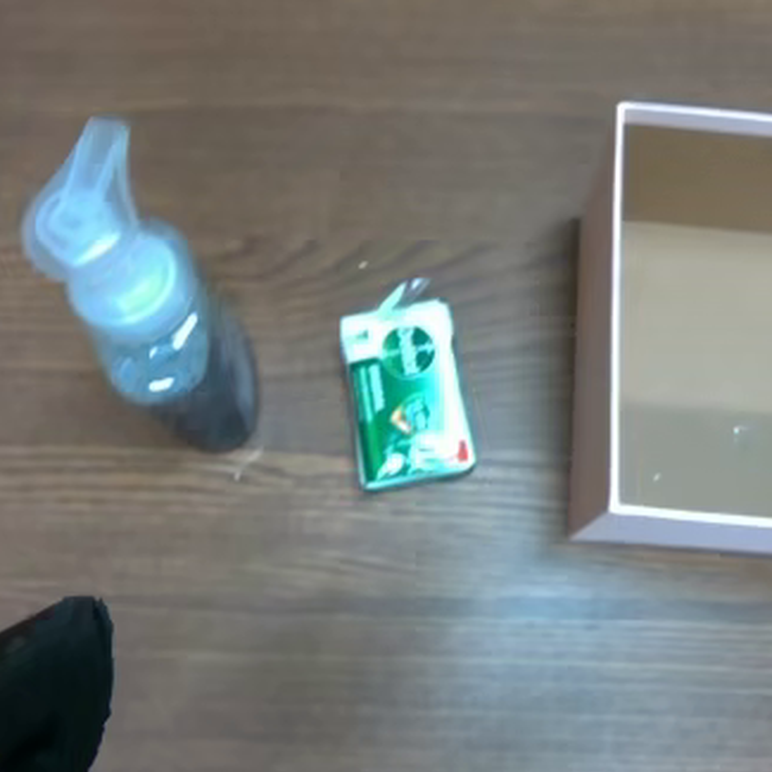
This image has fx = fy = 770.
Prompt: To put the bottle @ (167, 331) on the opposite side of the green-and-white Dettol pack in the camera's view, should it be moved right or left?
Response: Right.

Prompt: The arm sets a ruler down so it separates the green-and-white Dettol pack from the bottle @ (167, 331). Which side of the ruler is the green-and-white Dettol pack on in the image, left or right?
Response: Right.

